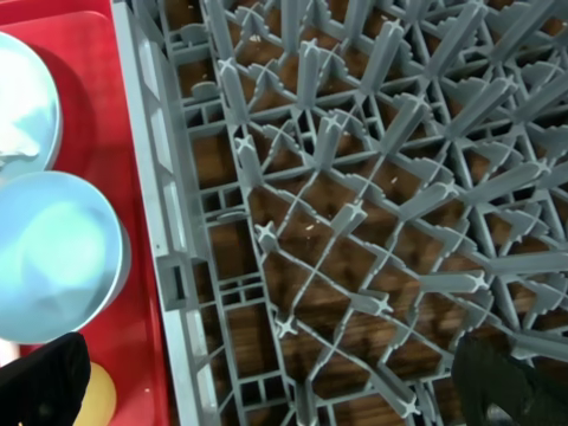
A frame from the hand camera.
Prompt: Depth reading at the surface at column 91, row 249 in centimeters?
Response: 29.9 centimetres

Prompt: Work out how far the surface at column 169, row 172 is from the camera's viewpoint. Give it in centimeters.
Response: 23.8 centimetres

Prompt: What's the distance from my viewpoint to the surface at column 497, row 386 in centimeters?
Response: 7.9 centimetres

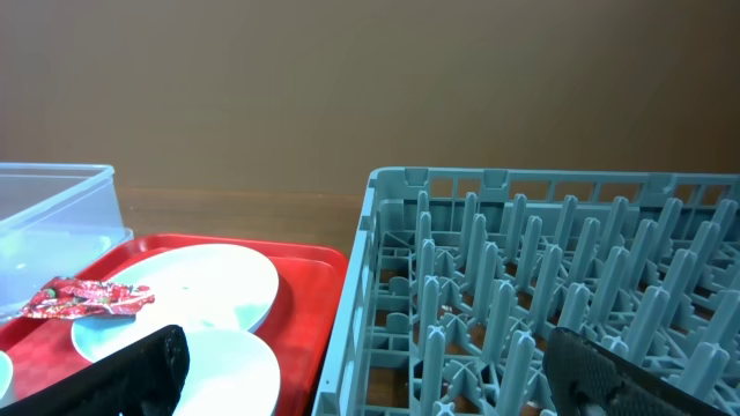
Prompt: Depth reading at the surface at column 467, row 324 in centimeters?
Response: 34.0 centimetres

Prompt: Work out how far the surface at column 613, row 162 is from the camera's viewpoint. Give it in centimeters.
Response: 56.6 centimetres

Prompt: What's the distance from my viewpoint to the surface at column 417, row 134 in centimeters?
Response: 58.2 centimetres

